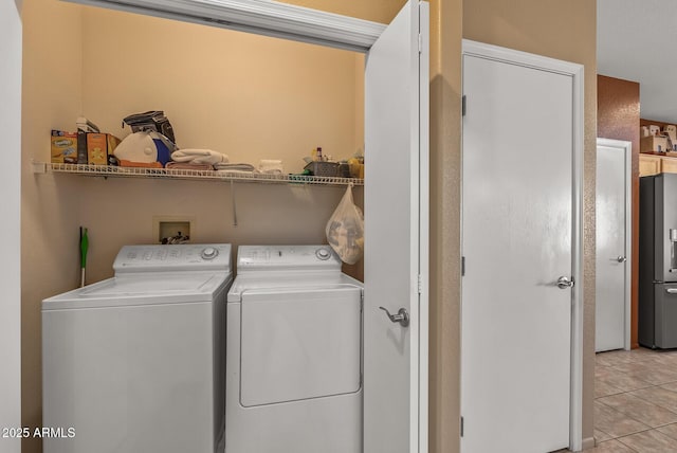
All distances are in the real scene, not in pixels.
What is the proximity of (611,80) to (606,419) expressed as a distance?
316cm

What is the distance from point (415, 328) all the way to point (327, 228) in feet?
4.07

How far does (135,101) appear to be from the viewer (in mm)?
2176

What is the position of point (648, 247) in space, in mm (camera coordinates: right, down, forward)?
(3316, 220, 3520)

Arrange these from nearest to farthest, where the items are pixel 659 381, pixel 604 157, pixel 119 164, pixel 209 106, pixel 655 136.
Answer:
pixel 119 164 → pixel 209 106 → pixel 659 381 → pixel 604 157 → pixel 655 136

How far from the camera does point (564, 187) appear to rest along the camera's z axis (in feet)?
6.06

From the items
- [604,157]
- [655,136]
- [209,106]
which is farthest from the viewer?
[655,136]

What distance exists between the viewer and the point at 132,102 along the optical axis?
7.13ft

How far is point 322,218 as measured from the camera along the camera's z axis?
2529 mm

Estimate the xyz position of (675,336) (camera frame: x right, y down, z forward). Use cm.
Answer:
(356, 116, 348)

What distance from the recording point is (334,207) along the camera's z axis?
2.56m

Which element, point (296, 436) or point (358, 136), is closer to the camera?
point (296, 436)

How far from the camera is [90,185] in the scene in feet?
6.97

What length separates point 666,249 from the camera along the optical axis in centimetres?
341

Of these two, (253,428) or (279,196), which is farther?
(279,196)

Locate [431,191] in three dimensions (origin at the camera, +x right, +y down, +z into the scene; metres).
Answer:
(0.39, -0.15, 1.38)

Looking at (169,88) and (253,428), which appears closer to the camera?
(253,428)

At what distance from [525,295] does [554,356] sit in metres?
0.41

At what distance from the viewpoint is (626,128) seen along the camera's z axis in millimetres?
3408

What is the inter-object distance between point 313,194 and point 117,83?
147cm

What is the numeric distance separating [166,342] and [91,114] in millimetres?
1599

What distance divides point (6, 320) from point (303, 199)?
171 cm

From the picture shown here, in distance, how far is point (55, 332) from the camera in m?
1.40
